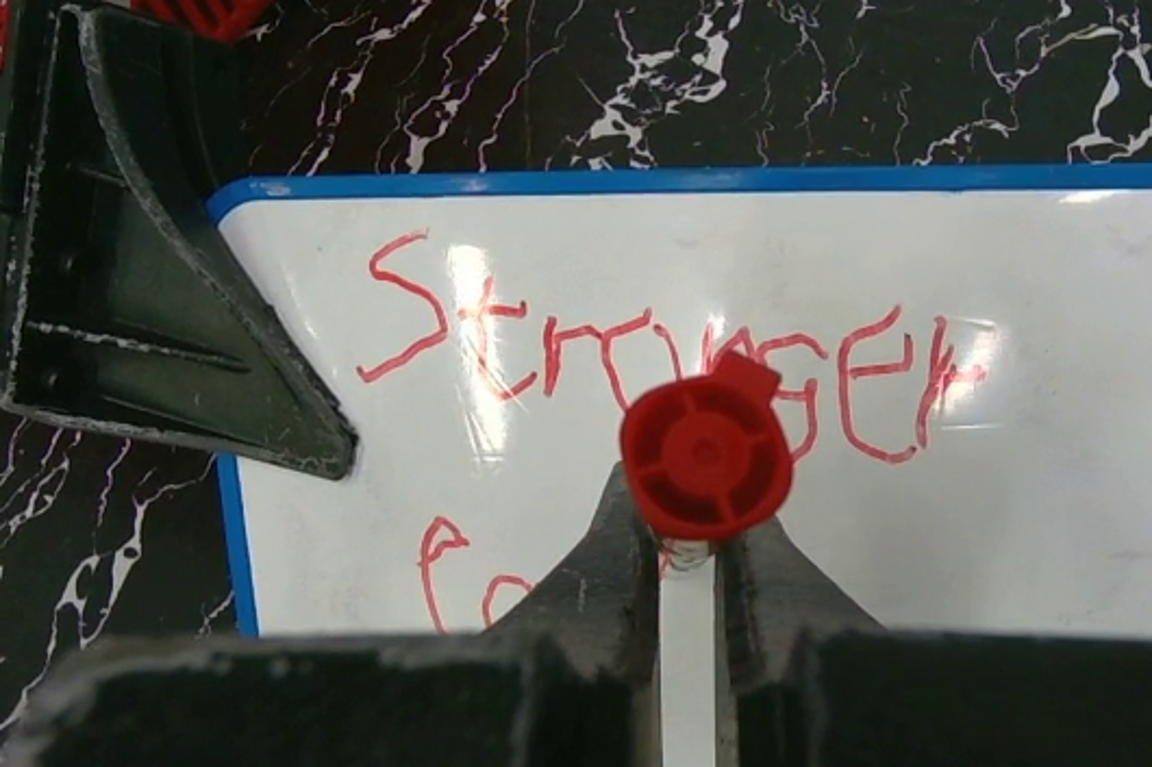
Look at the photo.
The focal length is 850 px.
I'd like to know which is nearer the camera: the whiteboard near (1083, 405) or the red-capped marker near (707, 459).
The red-capped marker
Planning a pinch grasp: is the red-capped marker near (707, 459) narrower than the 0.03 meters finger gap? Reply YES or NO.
YES
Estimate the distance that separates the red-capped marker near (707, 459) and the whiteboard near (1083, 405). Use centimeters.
14.9 centimeters
